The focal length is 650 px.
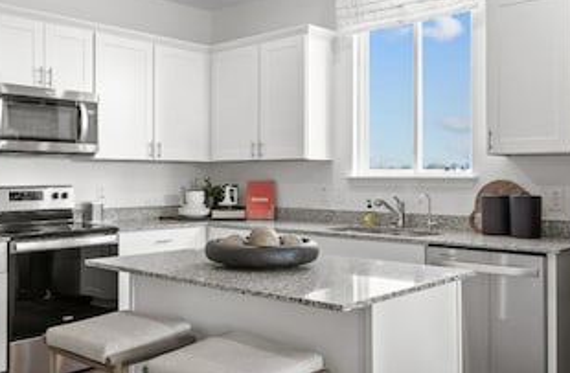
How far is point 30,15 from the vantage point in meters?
4.13

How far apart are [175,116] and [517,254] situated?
111 inches

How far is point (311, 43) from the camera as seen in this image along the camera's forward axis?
476 centimetres

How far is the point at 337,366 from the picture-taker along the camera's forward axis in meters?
2.15

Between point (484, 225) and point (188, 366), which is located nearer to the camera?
point (188, 366)

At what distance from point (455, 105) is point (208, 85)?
2061 millimetres

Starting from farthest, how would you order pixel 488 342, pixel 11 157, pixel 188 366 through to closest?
pixel 11 157
pixel 488 342
pixel 188 366

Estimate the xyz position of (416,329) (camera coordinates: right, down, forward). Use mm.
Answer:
(441, 486, 2275)

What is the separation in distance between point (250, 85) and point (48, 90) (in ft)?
5.21

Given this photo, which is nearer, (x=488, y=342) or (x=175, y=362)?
(x=175, y=362)

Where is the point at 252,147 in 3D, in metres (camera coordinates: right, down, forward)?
(-0.26, -0.30, 5.11)

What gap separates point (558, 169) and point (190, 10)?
337cm

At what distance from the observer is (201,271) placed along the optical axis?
247 cm

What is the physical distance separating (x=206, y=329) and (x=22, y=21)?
2.66m

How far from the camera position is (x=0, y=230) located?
3998 mm

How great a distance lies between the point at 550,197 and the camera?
12.7 feet

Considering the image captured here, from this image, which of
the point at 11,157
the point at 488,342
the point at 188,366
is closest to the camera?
the point at 188,366

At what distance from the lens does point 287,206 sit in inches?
208

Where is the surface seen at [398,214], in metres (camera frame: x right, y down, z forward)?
(0.76, 0.18, 4.51)

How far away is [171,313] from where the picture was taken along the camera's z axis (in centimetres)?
268

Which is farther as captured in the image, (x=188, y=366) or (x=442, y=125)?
(x=442, y=125)

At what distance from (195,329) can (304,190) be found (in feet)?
8.87

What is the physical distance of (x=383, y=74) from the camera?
15.7 ft
